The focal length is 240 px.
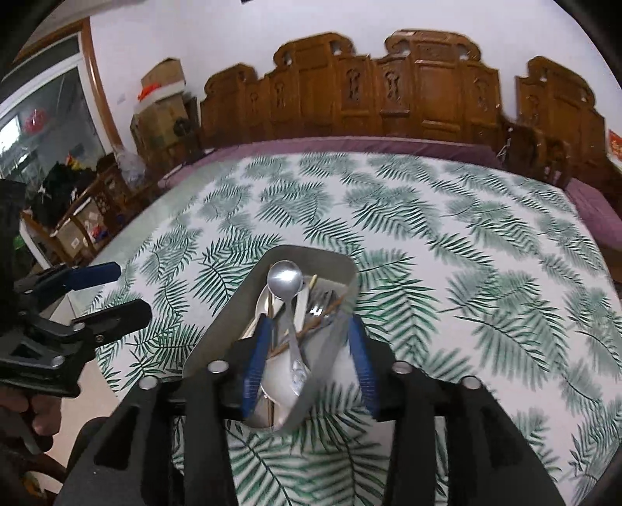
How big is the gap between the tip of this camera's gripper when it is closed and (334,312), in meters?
0.14

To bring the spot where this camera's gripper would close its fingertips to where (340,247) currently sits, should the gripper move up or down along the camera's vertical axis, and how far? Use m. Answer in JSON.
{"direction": "up", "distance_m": 0.060}

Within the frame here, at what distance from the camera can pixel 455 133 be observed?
3.024 ft

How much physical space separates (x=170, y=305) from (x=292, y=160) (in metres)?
0.56

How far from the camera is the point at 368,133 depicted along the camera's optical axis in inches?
45.26

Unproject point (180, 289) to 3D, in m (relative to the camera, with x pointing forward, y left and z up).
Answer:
(0.371, 0.222, -0.046)

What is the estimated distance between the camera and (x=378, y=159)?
0.61 meters

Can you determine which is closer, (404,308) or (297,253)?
(404,308)

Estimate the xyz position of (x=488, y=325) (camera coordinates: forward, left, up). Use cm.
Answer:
(21.9, -21.2, -7.5)

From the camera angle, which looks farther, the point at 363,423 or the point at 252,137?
the point at 252,137

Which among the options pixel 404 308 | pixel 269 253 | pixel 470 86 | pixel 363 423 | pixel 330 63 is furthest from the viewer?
pixel 330 63

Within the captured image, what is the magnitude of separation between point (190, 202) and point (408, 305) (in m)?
0.66

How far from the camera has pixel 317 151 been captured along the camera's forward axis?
1.07 m

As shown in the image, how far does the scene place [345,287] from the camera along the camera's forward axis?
307 millimetres

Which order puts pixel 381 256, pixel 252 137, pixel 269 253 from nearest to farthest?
1. pixel 269 253
2. pixel 381 256
3. pixel 252 137

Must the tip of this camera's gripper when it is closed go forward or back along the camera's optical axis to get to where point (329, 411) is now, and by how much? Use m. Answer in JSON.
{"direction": "forward", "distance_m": 0.070}

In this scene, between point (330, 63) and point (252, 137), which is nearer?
point (330, 63)

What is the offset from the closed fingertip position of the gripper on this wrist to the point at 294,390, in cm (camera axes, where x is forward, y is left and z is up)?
(7.5, 1.6, -8.5)

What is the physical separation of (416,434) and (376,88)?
1401 mm

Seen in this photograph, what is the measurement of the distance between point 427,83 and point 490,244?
3.566 feet

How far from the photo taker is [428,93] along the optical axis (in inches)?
34.89

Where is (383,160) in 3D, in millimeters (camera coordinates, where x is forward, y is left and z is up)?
(594, -203, 279)

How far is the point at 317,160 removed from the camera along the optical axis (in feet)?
2.19

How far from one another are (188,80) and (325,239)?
2.17 metres

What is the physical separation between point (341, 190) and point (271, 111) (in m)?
1.22

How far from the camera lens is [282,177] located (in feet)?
2.03

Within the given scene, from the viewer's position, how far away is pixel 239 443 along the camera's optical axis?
0.18 metres
